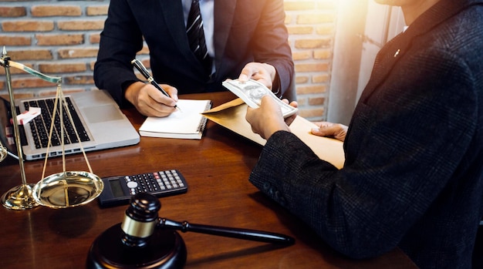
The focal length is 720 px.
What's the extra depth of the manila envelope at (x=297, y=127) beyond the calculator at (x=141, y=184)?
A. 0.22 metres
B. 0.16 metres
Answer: A.
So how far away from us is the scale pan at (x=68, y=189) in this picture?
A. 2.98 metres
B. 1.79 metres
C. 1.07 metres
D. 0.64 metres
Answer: C.
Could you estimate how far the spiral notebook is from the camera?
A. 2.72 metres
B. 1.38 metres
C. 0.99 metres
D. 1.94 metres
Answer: B.
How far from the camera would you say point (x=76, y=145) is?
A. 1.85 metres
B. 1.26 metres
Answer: B.
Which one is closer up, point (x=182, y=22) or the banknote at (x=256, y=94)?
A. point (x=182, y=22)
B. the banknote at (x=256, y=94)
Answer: B.
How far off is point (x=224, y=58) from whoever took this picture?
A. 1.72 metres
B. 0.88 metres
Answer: A.
